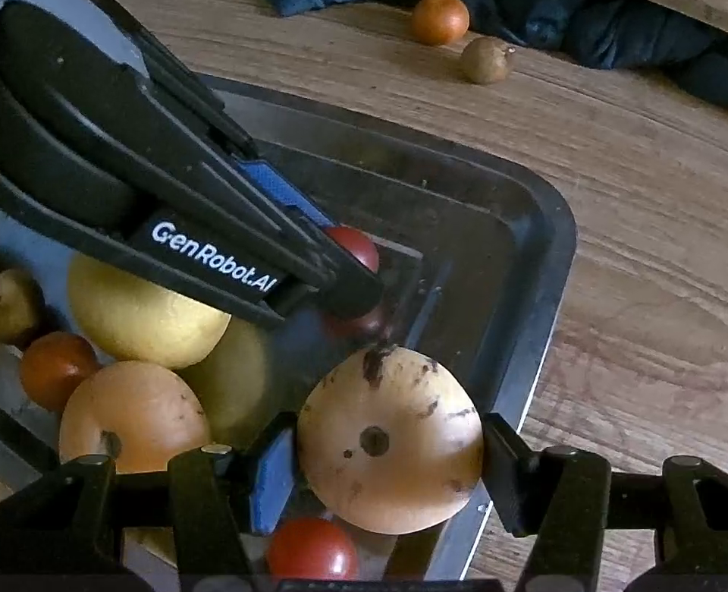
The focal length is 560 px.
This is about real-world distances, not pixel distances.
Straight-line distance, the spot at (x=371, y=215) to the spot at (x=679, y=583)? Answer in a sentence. As the crow flies, the spot at (x=371, y=215) to the spot at (x=679, y=583) is 18.9 cm.
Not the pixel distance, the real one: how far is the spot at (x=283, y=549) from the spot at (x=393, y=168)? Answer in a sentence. Measured in 3D, the distance from the spot at (x=283, y=549) to the spot at (x=393, y=168) is 15.5 cm.
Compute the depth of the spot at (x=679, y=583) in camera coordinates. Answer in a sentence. The spot at (x=679, y=583) has a depth from the camera of 5.2 cm.
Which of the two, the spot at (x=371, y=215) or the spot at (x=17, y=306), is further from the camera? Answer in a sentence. Between the spot at (x=371, y=215) and the spot at (x=17, y=306), the more distant from the lens is the spot at (x=371, y=215).
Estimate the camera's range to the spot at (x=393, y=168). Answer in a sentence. The camera is separated from the spot at (x=393, y=168) by 23.4 cm.
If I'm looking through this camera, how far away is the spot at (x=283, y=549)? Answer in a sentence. The camera is separated from the spot at (x=283, y=549) by 14.5 cm.
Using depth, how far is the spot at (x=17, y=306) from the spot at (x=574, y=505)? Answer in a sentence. Measured point to point, the spot at (x=17, y=306) and the spot at (x=574, y=505) are 19.6 cm apart.
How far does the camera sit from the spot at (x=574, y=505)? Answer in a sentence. The range from the camera to the spot at (x=574, y=505) is 7.6 cm.
